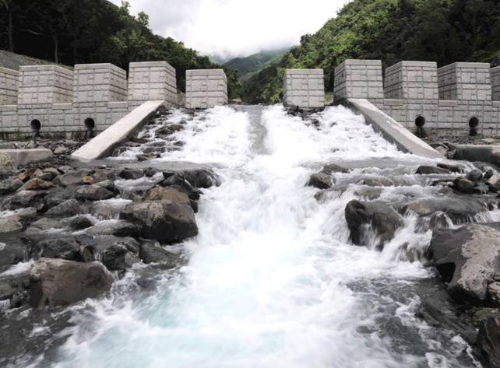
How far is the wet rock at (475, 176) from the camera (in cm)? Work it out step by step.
Edge pixels: (465, 175), (483, 175)
True span ≈ 28.8 cm
Span in the image = 483 - 465 = 18 px
Focal length ≈ 370 px
Depth = focal length * true span / span in the image = 370 * 28.8 / 18 = 592.0 cm
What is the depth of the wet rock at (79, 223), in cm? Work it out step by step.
Edge pixels: (69, 227), (90, 219)
True span ≈ 30.3 cm
Span in the image = sqrt((90 - 69)^2 + (227 - 219)^2) = 22 px
Depth = focal length * true span / span in the image = 370 * 30.3 / 22 = 509.6 cm
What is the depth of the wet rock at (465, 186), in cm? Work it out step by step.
Edge pixels: (453, 185), (475, 185)
True span ≈ 32.7 cm
Span in the image = 475 - 453 = 22 px
Depth = focal length * true span / span in the image = 370 * 32.7 / 22 = 550.0 cm
